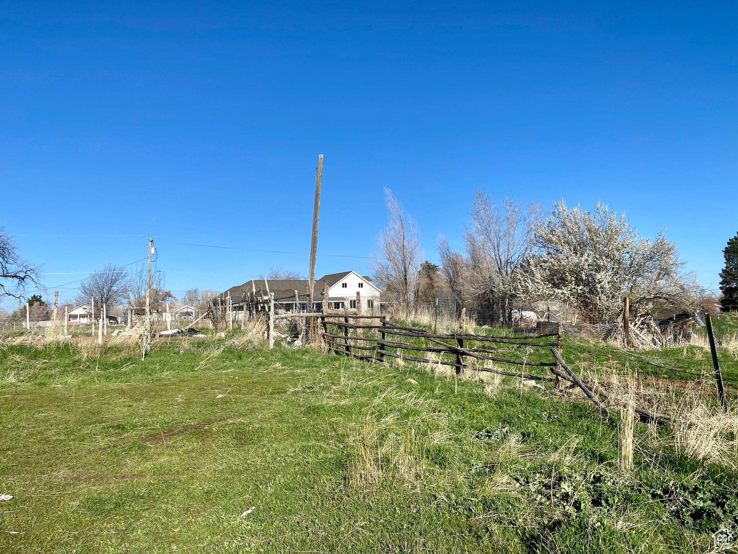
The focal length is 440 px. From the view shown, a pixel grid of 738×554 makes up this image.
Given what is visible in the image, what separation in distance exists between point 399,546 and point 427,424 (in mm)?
2334

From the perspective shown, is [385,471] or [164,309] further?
[164,309]

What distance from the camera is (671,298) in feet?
63.1

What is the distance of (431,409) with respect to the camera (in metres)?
5.71

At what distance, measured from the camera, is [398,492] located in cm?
343

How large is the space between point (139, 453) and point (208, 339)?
10318mm

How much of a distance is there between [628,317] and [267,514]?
16.2 m

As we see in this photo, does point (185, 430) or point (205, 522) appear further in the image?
point (185, 430)

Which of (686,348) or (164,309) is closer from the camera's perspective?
(686,348)

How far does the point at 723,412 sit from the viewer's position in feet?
15.3

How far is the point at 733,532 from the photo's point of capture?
2.73 m

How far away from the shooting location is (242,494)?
11.8 ft

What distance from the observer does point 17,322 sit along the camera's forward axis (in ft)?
62.1

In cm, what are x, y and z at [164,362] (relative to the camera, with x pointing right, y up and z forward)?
(-509, -213, 1103)

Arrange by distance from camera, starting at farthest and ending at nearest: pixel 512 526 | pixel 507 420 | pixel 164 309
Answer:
pixel 164 309 → pixel 507 420 → pixel 512 526

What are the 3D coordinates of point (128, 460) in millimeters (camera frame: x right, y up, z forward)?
(-2454, -1866, 4512)

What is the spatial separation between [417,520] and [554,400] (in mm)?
3825

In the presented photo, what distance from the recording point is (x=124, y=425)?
5.71 m

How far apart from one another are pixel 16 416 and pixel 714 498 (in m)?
8.07

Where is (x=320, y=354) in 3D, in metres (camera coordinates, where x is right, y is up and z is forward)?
(-1.37, -2.20, 12.51)

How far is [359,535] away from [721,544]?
7.17ft

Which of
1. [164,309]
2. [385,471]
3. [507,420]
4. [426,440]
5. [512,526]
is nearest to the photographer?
[512,526]

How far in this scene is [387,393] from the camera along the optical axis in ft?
22.2
